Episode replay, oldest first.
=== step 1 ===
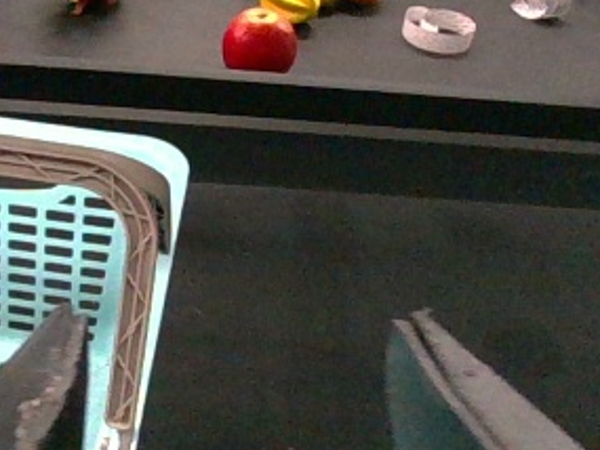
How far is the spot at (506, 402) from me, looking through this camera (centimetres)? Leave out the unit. 8.6
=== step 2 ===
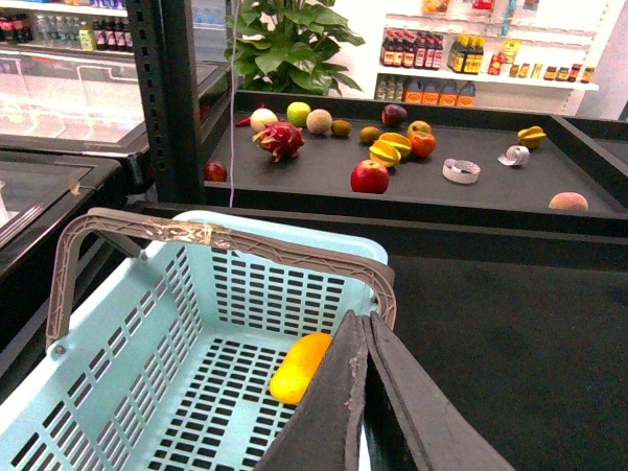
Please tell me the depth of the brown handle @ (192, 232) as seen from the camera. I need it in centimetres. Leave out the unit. 32.5
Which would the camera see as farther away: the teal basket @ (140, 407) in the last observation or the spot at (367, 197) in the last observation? spot at (367, 197) in the last observation
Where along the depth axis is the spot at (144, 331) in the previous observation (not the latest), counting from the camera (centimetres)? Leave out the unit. 34.4
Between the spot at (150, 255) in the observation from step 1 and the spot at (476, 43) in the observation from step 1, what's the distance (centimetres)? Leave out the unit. 104.6
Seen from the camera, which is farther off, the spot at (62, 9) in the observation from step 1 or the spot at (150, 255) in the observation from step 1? spot at (62, 9) in the observation from step 1
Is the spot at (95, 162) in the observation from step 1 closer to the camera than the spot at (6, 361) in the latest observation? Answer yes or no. Yes
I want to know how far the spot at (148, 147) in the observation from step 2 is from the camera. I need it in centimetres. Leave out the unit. 83.5
